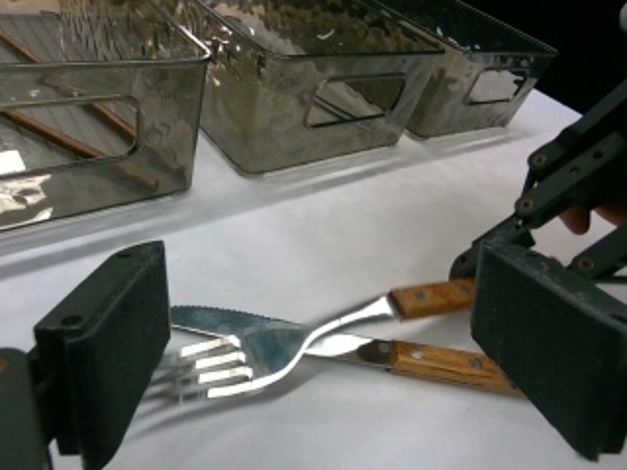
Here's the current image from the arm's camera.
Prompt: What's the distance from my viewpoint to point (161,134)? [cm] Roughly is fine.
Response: 20 centimeters.

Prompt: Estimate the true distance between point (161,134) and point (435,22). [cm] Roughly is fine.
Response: 40 centimeters.

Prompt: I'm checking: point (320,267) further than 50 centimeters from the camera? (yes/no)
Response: No.

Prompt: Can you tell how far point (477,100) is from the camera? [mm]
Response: 371 millimeters.

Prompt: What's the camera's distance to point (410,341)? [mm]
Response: 201 millimeters.

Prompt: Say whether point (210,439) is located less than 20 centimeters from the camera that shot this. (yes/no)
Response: Yes.

